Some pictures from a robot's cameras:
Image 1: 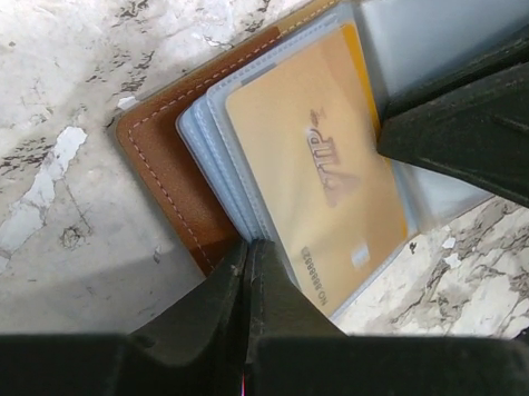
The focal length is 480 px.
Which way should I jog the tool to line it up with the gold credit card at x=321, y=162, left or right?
right
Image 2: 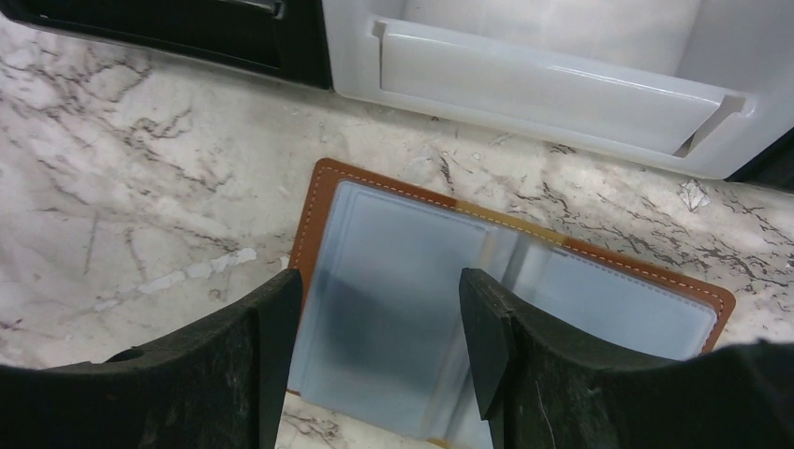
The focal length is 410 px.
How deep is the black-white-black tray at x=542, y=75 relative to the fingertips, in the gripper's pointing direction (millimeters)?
18
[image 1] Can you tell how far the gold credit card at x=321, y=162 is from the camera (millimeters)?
153
